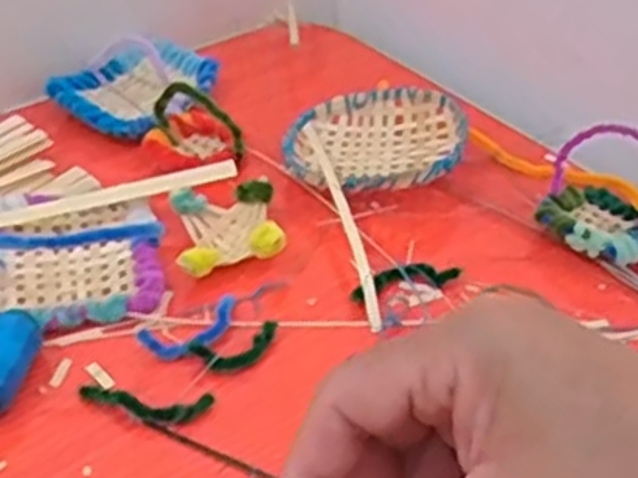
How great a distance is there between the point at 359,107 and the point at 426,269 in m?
0.155

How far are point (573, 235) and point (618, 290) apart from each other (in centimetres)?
3.9

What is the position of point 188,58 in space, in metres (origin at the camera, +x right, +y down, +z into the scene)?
(-0.086, -0.121, 0.665)

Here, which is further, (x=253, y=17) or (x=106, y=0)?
(x=253, y=17)

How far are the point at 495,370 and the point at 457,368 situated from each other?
0.034 feet

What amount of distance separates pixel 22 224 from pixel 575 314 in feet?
0.984

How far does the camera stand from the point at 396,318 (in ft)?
1.582

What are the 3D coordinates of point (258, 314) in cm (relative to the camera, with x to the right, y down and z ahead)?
(-3.1, 3.8, 49.7)

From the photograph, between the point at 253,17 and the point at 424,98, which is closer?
the point at 424,98

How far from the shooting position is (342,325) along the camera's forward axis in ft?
1.593

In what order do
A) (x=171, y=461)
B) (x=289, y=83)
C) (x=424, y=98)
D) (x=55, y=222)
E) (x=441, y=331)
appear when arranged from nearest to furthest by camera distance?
1. (x=441, y=331)
2. (x=171, y=461)
3. (x=55, y=222)
4. (x=424, y=98)
5. (x=289, y=83)

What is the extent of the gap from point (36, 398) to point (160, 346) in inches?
2.34

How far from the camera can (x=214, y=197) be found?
542mm

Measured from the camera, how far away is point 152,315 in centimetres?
48.8

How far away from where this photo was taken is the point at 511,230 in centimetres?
55.1

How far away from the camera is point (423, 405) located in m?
0.235

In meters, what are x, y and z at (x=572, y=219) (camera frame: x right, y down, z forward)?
(0.139, -0.011, 0.525)

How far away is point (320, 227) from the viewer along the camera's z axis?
55.2 centimetres

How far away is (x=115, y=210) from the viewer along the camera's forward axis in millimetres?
551

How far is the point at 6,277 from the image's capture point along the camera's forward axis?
50.8 cm

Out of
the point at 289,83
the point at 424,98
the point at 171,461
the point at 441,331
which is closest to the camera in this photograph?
the point at 441,331

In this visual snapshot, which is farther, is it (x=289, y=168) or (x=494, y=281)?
(x=289, y=168)

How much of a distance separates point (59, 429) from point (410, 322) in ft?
0.563
